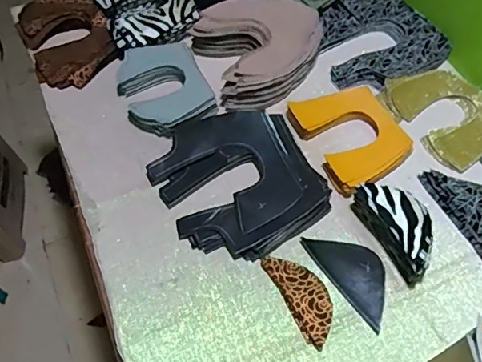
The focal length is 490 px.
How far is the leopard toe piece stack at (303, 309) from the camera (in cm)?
56.6
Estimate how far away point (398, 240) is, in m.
0.558
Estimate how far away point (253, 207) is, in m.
0.619
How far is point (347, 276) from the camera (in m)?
0.577
